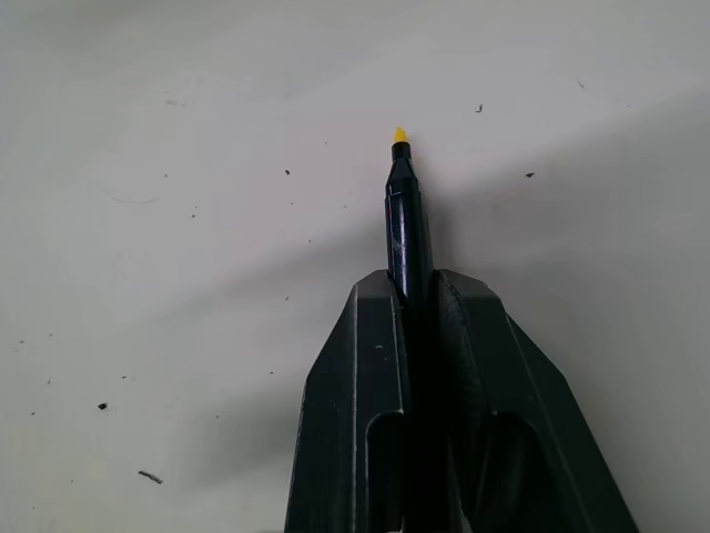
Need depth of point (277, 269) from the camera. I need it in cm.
11.5

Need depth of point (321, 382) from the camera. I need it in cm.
6.6

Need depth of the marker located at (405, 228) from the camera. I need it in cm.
9.8

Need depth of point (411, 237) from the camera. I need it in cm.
9.7

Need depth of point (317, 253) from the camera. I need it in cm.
11.5

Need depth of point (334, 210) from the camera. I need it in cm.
12.0

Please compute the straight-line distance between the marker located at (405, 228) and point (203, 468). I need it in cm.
7.0

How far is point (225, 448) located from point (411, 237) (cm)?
6.3

